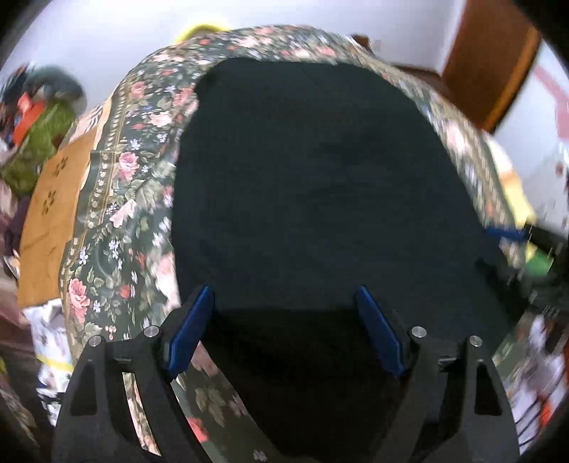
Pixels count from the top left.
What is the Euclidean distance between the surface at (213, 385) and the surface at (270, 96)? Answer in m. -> 0.274 metres
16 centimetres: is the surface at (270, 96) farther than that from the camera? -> yes
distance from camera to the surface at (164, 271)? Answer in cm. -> 16.9 centimetres
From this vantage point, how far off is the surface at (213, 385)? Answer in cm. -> 11.3 centimetres
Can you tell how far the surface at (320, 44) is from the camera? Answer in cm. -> 44.4 centimetres
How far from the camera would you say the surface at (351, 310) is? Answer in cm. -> 12.5 centimetres
